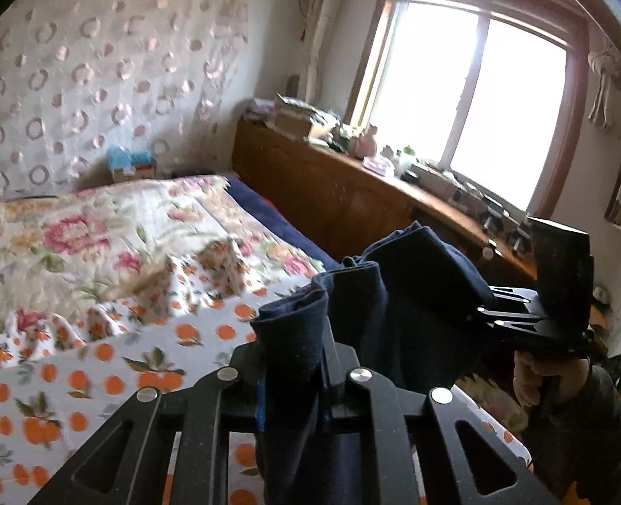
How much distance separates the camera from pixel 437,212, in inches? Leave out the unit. 44.2
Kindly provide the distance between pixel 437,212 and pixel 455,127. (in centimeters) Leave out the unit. 70.6
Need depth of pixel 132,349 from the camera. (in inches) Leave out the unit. 7.8
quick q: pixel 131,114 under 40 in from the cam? no
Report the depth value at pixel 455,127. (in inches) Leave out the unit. 53.2
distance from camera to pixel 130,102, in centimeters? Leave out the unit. 119.6
